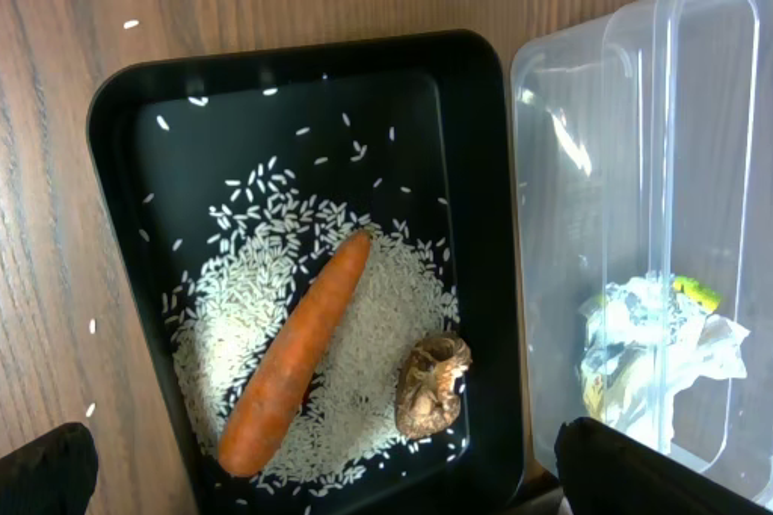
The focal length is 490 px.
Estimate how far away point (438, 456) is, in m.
0.319
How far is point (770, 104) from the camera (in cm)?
39.6
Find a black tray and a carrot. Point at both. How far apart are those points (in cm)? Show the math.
Black tray: at (417, 83), depth: about 25.8 cm
Carrot: at (266, 410), depth: about 23.4 cm
Gap across the image: about 18.2 cm
Depth gap = 25.8 - 23.4 = 2.4 cm
Total distance = sqrt(gap across the image^2 + depth gap^2) = sqrt(18.2^2 + 2.4^2) = 18.4 cm
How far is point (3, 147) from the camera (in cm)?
19.3
